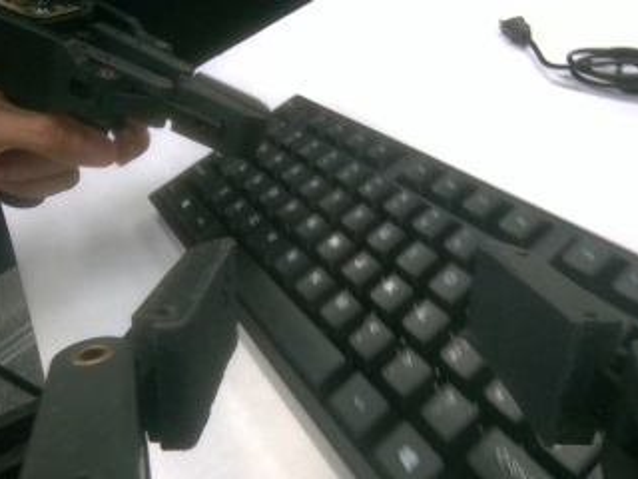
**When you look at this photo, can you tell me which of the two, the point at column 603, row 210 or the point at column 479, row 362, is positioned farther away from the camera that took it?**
The point at column 603, row 210.

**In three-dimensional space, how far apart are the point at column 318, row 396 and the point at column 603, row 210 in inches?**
6.1 inches.

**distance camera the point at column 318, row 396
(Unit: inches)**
6.2 inches.

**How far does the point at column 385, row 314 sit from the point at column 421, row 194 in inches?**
2.8 inches.

